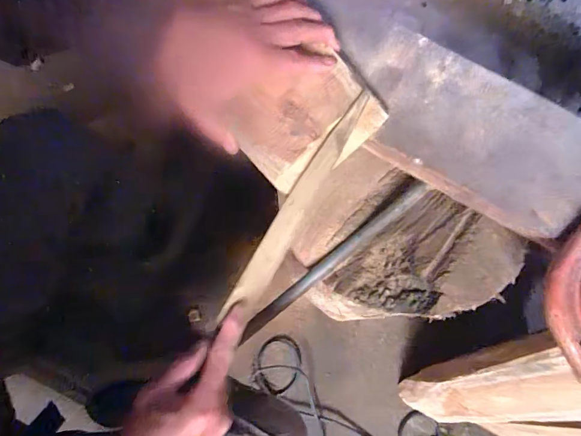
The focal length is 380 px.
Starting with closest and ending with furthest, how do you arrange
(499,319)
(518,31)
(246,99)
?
(246,99) → (499,319) → (518,31)

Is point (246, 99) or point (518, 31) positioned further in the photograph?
point (518, 31)

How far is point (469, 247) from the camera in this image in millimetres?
478

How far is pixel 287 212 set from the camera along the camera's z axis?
367mm

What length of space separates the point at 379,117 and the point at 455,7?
883 mm

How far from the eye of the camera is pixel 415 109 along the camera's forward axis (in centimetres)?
41.4

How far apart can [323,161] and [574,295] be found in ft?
0.895

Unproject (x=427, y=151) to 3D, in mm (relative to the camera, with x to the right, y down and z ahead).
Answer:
(147, -71, 407)

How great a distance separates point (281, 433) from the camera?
1.324 ft

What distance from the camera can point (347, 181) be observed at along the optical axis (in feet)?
1.893

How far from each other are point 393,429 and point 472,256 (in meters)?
0.487

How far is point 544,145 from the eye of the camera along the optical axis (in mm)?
415

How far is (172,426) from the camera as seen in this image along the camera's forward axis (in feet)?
1.006

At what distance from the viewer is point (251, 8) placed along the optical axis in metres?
0.364

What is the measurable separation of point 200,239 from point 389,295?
0.282m

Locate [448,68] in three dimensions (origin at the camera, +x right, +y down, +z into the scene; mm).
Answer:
(178, -168, 428)

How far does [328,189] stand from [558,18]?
0.953 metres

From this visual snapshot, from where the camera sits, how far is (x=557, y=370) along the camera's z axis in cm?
44.4

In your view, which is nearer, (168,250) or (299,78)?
(299,78)

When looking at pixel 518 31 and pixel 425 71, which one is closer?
pixel 425 71

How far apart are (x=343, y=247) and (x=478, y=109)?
0.262 meters

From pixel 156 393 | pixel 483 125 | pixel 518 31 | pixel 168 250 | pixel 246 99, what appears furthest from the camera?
pixel 518 31

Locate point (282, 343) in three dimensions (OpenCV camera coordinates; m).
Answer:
(-0.017, 0.271, 0.819)
